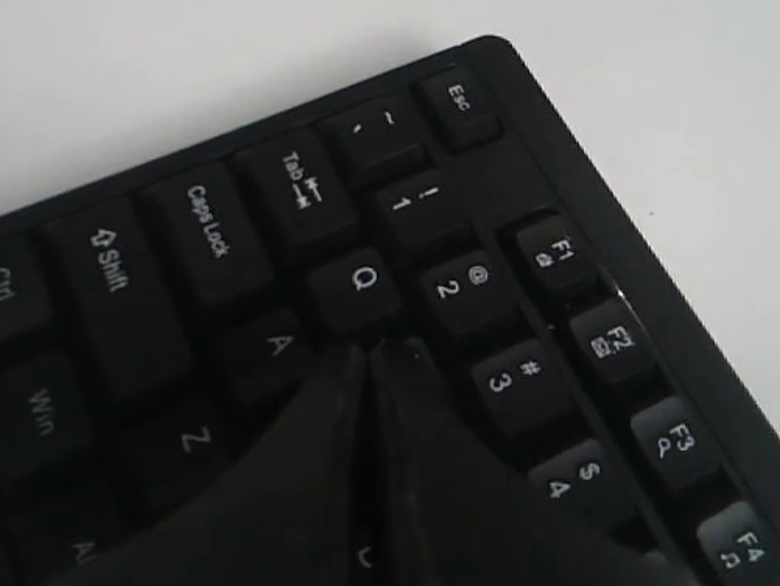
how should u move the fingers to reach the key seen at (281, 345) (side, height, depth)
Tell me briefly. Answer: 0.014 metres left, 0.007 metres up and 0.018 metres forward, gripper frame.
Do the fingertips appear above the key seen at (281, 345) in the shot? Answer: No.
